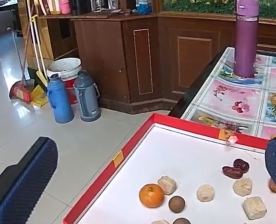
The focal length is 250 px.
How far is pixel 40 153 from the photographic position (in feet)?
0.318

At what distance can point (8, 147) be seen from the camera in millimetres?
1593

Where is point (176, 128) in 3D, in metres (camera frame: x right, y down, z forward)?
(0.069, 0.030, 0.444)

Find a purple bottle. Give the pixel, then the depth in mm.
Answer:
[246, 38], 574 mm

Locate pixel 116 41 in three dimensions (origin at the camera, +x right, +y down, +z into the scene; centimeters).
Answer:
(-14.8, -45.7, 157.1)

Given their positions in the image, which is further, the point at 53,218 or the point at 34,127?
the point at 34,127

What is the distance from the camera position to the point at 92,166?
1.433 m

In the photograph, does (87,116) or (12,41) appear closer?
(87,116)

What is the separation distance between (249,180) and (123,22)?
1.364 metres

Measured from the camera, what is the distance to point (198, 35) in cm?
144.7

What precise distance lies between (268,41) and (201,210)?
1.277m

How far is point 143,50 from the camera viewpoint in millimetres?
1622

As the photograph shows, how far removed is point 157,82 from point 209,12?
62.8cm

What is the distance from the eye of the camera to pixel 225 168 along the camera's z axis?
0.348 meters

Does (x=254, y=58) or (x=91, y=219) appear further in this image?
(x=254, y=58)

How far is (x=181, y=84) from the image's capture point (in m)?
1.706

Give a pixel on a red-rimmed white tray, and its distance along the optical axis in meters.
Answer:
(87, 196), 0.314 meters

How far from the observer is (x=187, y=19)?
1424mm

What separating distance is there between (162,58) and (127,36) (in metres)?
0.296
